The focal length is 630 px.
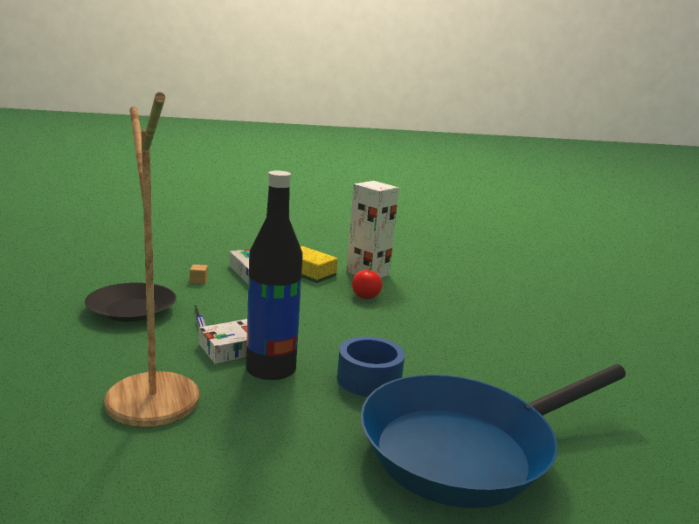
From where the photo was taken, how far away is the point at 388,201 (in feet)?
4.263

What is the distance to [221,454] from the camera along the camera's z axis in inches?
29.65

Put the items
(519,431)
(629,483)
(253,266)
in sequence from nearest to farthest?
(629,483) < (519,431) < (253,266)

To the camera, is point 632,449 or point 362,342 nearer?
point 632,449

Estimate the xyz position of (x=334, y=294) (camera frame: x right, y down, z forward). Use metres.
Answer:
(-0.030, 0.065, 1.249)

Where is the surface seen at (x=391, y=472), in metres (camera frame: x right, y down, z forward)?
(0.048, 0.245, 0.727)

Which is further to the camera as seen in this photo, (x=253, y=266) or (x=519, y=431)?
(x=253, y=266)

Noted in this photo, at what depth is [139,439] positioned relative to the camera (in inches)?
30.20

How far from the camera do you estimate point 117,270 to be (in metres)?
1.278

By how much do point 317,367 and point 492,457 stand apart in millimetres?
305

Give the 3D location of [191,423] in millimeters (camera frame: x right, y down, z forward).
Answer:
(-203, 208, 808)

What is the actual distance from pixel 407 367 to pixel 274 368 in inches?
8.48

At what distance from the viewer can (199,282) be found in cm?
124.2

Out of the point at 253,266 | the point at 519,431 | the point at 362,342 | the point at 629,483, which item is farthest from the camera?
the point at 362,342

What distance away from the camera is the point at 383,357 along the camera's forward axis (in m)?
0.970

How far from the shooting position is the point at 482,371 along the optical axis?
3.281 feet

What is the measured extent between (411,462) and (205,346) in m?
0.387

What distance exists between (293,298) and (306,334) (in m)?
0.192

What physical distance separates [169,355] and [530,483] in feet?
1.838

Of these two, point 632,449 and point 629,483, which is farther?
point 632,449

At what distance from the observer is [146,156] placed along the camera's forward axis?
730mm

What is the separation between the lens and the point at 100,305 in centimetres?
109.4

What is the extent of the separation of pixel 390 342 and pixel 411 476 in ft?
0.975
